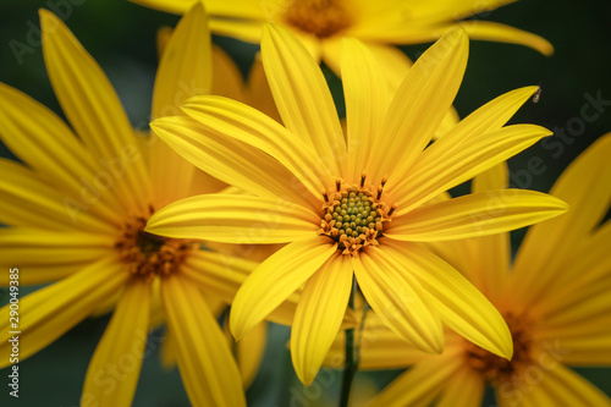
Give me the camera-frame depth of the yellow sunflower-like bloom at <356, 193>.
9.2 inches
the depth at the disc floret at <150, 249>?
9.7 inches
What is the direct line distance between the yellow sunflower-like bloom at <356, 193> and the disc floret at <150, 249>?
1.7 inches
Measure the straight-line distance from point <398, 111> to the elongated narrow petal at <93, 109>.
2.5 inches
